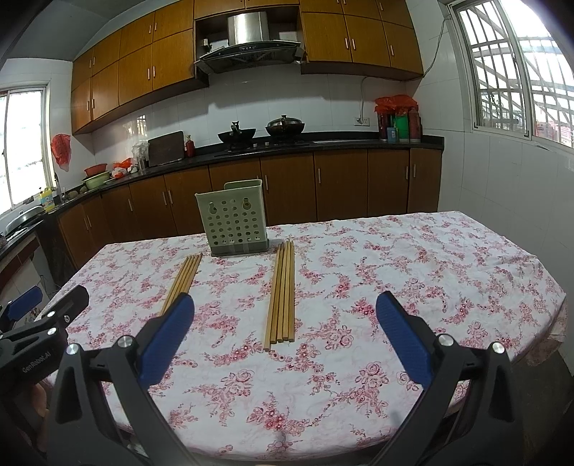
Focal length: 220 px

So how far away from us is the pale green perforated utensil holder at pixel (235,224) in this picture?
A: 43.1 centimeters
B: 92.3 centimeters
A
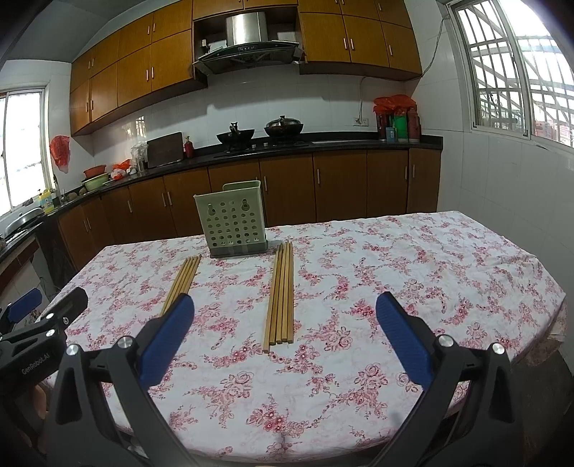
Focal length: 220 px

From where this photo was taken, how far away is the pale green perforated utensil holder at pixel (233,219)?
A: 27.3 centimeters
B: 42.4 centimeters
B
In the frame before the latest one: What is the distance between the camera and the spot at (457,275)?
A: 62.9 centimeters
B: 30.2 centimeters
B
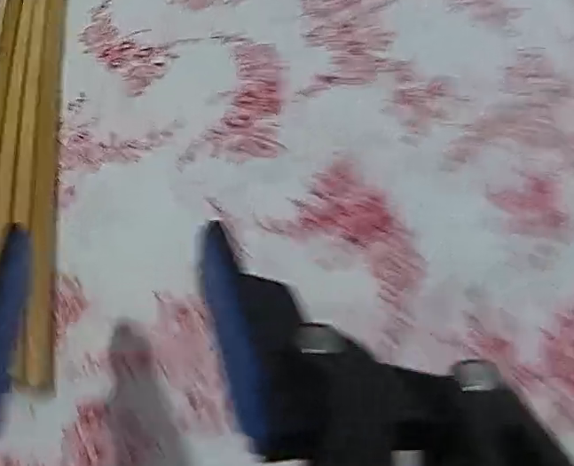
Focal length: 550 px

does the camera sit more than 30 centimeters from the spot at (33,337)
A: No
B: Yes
A
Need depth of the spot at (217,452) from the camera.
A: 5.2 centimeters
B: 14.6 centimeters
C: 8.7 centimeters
B
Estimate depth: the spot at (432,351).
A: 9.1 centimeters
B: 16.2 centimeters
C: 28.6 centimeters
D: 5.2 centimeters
B
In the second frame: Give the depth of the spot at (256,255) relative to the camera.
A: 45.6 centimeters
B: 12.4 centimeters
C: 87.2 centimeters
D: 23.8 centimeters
A
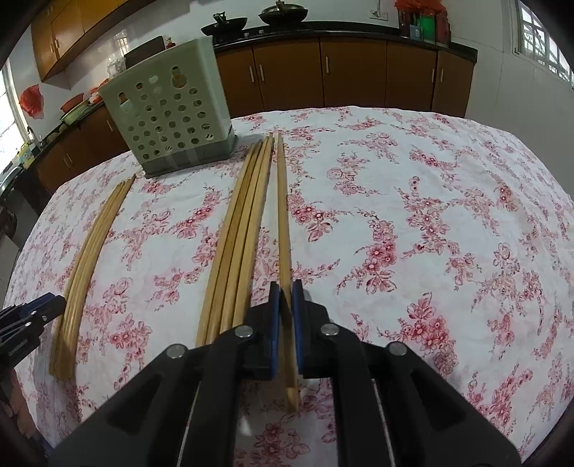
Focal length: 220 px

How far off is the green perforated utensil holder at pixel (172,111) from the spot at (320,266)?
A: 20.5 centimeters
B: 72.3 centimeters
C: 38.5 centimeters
A
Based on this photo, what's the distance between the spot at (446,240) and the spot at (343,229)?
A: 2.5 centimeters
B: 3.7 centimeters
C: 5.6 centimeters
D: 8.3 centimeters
D
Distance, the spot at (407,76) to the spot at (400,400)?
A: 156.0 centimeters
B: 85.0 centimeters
A
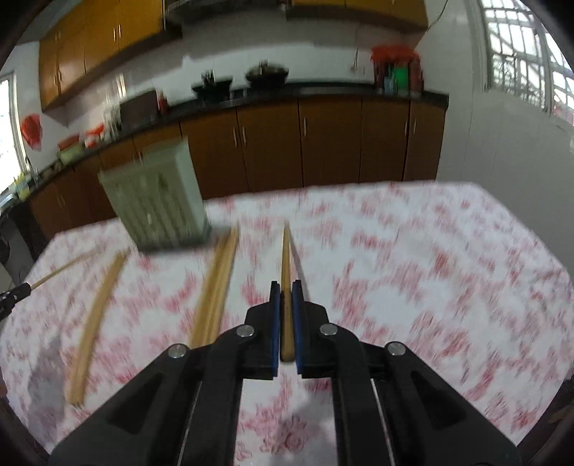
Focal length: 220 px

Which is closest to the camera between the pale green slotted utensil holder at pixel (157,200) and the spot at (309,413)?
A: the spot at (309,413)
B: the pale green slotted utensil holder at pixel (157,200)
A
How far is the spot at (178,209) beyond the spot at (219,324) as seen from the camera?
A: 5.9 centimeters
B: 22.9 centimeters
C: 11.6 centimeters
A
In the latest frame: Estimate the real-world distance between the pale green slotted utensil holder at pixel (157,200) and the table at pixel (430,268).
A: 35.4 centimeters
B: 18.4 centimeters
A
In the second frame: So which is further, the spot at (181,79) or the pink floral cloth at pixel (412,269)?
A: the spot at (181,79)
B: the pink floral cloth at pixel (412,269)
A
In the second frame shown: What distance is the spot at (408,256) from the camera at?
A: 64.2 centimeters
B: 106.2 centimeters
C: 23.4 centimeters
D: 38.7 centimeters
D
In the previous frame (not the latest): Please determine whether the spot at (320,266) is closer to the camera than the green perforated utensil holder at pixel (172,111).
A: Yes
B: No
A
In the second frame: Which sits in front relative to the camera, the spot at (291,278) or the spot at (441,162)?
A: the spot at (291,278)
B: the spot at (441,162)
A
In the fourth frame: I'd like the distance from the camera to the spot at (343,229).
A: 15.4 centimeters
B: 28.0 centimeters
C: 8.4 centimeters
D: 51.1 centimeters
A
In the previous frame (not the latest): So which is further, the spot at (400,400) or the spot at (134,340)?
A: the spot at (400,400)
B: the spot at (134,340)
B
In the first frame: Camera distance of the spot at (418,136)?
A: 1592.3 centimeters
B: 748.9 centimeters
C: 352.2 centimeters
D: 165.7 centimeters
D
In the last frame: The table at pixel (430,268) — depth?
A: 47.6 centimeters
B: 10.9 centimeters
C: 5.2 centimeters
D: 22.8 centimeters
D
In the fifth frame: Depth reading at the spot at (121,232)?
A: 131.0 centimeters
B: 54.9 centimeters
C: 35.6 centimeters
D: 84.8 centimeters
C
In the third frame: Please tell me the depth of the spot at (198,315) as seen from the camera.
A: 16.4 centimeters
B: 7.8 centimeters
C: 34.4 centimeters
A
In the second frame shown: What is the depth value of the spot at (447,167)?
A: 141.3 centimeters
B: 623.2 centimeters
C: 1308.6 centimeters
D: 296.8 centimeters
A
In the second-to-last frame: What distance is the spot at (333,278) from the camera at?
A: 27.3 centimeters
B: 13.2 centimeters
B
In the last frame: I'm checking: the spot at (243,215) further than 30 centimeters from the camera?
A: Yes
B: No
A
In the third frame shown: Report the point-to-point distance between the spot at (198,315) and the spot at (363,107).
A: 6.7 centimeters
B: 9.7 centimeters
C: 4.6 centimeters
B
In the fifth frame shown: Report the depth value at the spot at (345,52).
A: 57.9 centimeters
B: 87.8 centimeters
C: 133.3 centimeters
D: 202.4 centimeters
C
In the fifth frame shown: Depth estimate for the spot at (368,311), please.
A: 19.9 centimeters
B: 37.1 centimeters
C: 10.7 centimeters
A
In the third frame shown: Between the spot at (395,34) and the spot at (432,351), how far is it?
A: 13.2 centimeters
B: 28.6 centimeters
A
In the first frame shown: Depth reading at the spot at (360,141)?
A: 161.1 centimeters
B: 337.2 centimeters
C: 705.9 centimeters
A
